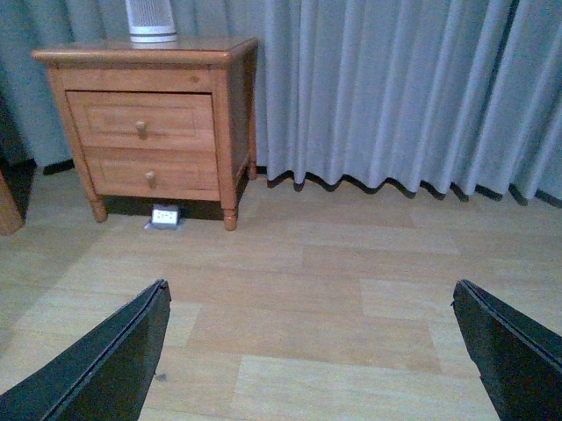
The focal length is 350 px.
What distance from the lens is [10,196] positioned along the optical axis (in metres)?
1.037

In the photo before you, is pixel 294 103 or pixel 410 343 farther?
pixel 294 103

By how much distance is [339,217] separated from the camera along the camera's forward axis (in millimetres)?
1154

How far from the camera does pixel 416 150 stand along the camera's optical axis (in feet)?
3.804

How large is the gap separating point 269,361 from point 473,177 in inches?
36.76

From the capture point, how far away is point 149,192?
3.226 ft

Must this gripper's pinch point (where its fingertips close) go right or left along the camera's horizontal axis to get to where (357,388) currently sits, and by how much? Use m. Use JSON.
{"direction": "right", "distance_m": 0.134}

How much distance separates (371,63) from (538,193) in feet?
2.614

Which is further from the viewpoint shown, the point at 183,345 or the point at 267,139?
the point at 267,139

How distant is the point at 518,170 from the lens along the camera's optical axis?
117.8 cm

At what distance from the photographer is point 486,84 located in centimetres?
103.2

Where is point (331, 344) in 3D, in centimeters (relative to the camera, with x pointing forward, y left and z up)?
(73.0, -10.5, -27.1)

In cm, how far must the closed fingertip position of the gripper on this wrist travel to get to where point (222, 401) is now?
61.7

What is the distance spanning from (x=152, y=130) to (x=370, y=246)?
678 millimetres

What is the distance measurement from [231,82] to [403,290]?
0.670 meters

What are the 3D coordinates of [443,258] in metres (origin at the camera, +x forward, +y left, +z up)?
(0.975, -0.455, -0.122)

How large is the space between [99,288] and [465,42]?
119.0 centimetres

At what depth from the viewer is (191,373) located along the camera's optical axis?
0.667 meters

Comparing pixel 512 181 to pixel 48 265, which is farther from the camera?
pixel 512 181

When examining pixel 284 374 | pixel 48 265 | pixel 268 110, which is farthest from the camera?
pixel 268 110

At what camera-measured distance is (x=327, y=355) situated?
70.6cm

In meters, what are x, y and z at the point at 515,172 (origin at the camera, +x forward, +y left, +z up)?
(1.187, -0.801, 0.145)

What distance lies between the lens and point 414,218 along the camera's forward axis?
114.7 cm

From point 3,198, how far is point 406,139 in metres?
1.257

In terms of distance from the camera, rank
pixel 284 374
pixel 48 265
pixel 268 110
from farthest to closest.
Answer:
pixel 268 110, pixel 48 265, pixel 284 374

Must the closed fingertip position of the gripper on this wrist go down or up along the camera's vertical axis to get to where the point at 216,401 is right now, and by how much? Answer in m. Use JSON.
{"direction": "down", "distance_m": 0.312}

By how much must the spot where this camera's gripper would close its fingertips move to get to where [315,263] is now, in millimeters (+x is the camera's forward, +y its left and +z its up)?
(853, -86, -111)
